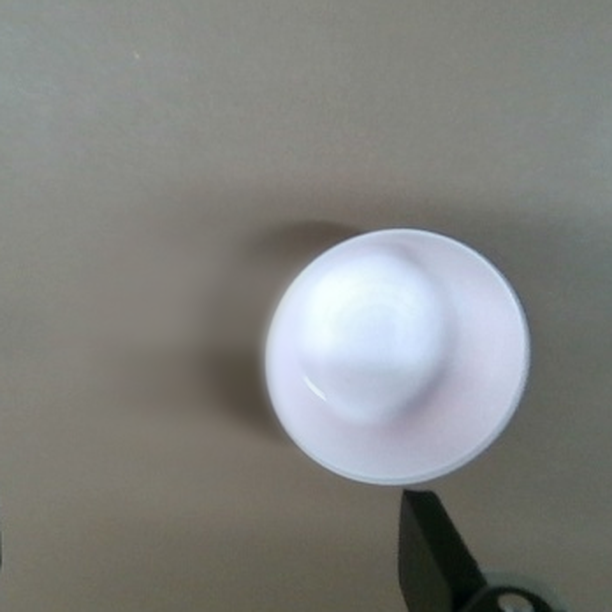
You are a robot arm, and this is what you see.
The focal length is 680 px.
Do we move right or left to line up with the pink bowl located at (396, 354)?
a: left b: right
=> b
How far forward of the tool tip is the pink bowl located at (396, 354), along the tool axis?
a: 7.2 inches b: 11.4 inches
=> a
